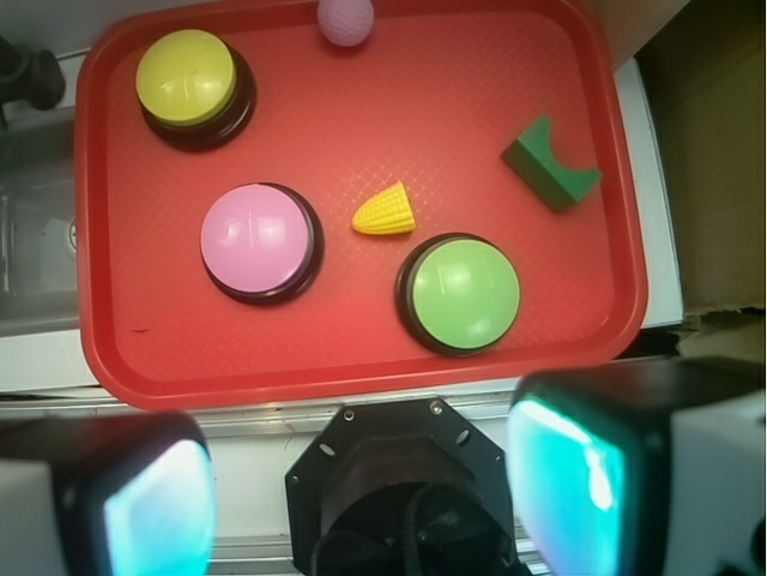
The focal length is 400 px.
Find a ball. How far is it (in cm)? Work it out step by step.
Location: (344, 21)
Endpoints: (319, 24), (373, 24)
Size in pixels = 373 - 319 = 54 px
Actual size ≈ 4.0 cm
Depth = focal length · actual size / size in pixels = 400 · 4.0 / 54 = 29.6 cm
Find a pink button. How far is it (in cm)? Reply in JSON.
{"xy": [252, 240], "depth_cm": 26.4}
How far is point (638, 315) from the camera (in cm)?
28.0
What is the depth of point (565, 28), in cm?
30.5
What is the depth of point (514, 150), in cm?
28.3
